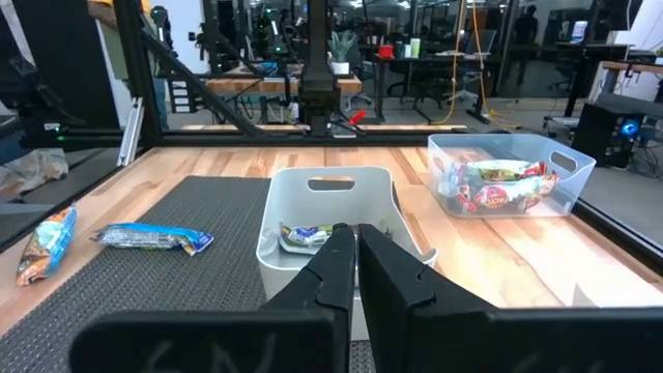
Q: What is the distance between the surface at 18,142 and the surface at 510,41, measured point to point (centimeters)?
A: My estimate is 413.1cm.
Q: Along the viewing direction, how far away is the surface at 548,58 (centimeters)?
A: I'd estimate 367.2cm.
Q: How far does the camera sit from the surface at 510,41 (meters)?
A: It's about 3.600m away.
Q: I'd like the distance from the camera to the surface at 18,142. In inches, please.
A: About 34.5in from the camera.
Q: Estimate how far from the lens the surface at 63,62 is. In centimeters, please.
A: The camera is 249.1cm from the surface at 63,62.
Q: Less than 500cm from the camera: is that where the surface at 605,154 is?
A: yep
